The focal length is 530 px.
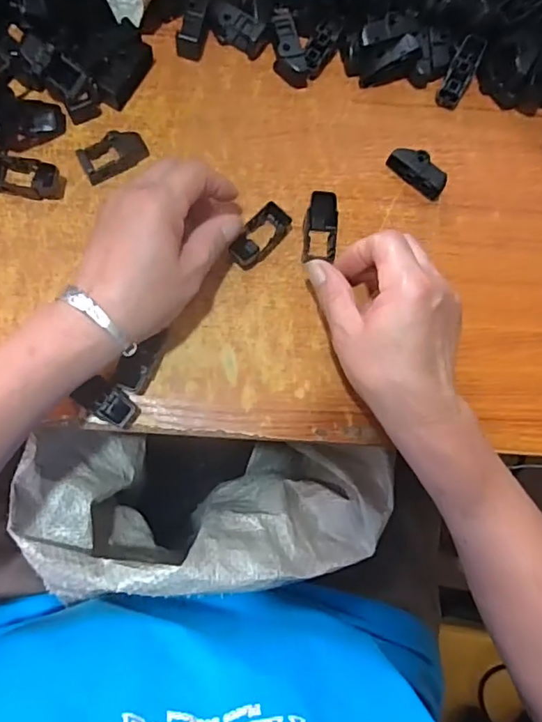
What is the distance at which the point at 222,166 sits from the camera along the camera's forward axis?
1.318 feet

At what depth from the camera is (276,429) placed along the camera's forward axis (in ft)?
1.24

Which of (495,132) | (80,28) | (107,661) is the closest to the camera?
(107,661)

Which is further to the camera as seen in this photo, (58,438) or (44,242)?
(58,438)

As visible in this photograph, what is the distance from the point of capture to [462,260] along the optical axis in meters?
0.41

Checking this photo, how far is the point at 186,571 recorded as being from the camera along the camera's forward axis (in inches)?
14.78

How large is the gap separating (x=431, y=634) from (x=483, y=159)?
396 millimetres

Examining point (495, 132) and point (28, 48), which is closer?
point (28, 48)

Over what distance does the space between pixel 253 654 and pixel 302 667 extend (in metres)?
0.03

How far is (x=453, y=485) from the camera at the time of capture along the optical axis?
0.32 metres

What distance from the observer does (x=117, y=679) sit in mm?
266

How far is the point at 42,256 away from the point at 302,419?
22.0cm

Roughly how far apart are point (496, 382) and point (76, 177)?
13.56 inches

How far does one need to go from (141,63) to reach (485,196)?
28.0cm

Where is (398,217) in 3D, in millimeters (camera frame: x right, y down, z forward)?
(96, -109, 410)

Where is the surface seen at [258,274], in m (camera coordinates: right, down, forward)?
(-0.010, -0.064, 0.393)

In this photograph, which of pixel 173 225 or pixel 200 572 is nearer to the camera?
pixel 173 225

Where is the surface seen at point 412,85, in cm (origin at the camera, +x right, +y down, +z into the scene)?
(11.1, -21.9, 42.9)

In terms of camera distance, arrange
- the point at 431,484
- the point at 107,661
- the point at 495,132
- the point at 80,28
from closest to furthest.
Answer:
the point at 107,661, the point at 431,484, the point at 80,28, the point at 495,132

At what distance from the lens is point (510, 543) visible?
12.23 inches

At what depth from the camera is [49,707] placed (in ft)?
0.78

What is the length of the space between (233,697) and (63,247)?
304mm

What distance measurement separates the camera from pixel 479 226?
415 millimetres
